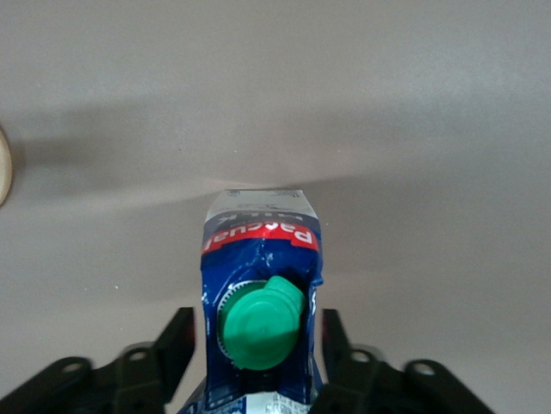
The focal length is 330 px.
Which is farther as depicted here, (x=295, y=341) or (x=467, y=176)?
(x=467, y=176)

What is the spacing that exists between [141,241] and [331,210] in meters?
0.176

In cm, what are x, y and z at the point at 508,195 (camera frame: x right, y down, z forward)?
(22.0, -1.5, 31.6)

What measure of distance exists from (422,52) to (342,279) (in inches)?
8.45

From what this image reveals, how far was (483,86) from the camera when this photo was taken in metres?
0.292

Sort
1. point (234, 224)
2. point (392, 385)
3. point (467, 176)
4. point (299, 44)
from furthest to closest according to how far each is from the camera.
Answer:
1. point (467, 176)
2. point (299, 44)
3. point (234, 224)
4. point (392, 385)

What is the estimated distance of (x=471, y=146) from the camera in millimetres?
303

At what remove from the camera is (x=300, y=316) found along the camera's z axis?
12.1 cm

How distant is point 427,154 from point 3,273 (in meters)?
0.404

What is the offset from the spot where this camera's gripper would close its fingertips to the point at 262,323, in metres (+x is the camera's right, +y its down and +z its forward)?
(0.005, -0.023, -0.049)

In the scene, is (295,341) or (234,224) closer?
(295,341)

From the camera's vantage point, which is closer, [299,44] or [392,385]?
[392,385]

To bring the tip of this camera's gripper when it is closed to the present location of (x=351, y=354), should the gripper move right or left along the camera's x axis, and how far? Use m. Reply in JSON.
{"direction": "right", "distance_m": 0.036}

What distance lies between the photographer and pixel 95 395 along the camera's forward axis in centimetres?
10.3

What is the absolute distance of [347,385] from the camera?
3.62 inches

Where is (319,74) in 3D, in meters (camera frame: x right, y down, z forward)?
(0.035, -0.115, 0.282)

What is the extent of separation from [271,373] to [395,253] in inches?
9.09

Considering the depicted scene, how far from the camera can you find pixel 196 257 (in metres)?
0.312

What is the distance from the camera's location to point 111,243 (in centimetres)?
30.4

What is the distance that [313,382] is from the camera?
0.419 ft

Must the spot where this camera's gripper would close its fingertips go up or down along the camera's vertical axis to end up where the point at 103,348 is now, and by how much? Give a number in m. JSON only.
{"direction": "down", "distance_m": 0.074}

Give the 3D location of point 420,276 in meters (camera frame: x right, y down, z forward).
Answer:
(0.141, 0.065, 0.329)

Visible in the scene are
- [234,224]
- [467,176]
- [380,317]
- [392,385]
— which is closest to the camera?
[392,385]

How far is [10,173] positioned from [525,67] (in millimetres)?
457

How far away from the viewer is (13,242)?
0.299 metres

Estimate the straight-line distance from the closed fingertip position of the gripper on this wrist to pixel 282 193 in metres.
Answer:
0.136

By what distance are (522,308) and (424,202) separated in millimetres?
163
